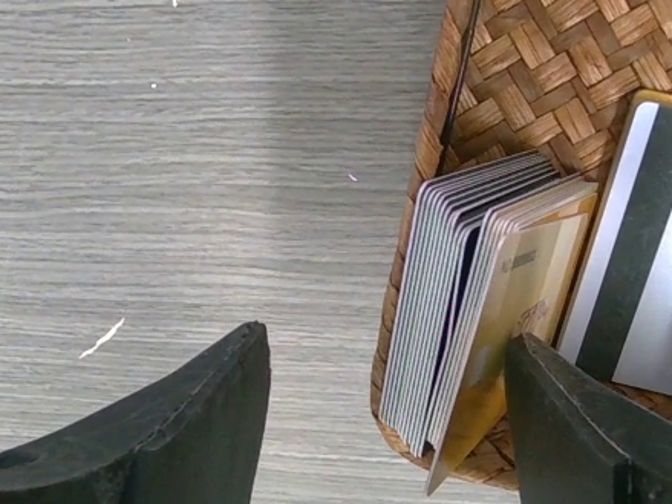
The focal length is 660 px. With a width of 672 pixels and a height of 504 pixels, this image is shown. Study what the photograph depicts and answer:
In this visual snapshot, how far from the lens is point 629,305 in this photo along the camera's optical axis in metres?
0.190

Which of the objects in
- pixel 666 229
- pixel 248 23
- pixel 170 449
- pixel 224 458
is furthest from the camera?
pixel 248 23

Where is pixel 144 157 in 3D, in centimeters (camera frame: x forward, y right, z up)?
(22.5, -6.2, 3.1)

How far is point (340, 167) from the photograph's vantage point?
0.213m

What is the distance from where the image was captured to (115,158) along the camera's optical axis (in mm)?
228

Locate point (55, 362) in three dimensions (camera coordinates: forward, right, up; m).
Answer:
(0.258, -0.105, -0.042)

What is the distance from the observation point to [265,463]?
0.830ft

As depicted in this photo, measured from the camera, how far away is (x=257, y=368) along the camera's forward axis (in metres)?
0.140

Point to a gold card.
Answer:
(521, 307)

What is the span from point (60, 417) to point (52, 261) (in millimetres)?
65

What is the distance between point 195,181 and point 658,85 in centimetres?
14.7

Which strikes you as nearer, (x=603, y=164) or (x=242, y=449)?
(x=242, y=449)

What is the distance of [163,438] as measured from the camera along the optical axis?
87 millimetres

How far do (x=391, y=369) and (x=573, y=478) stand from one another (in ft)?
0.214

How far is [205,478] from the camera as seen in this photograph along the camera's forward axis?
0.332 ft

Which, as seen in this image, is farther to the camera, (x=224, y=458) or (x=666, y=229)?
(x=666, y=229)

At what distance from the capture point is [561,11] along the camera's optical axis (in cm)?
18.4

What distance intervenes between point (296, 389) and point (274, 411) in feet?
0.042

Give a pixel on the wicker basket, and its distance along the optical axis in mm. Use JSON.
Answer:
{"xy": [666, 6], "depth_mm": 178}
